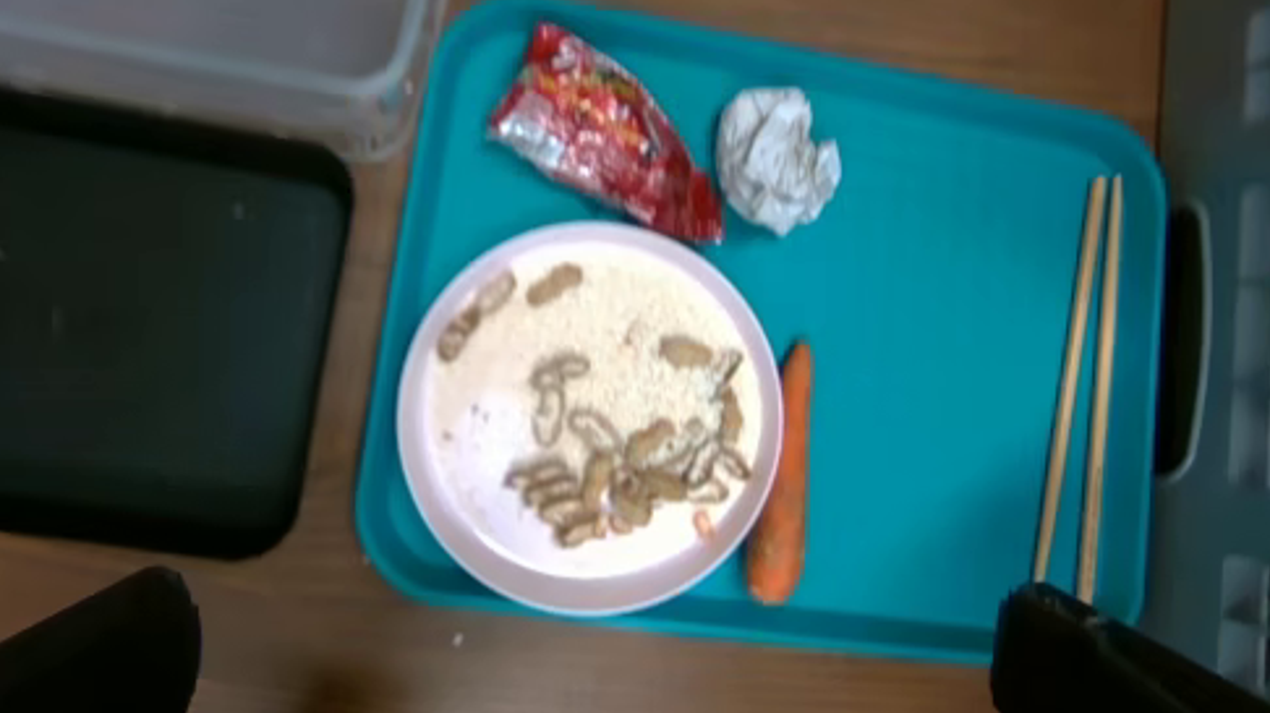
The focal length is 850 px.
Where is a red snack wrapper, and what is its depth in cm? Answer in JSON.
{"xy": [581, 121], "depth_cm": 42.2}
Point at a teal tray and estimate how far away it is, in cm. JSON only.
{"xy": [923, 278], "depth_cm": 46.2}
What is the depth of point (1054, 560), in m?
0.457
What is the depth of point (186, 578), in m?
0.392
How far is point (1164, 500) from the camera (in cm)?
45.5
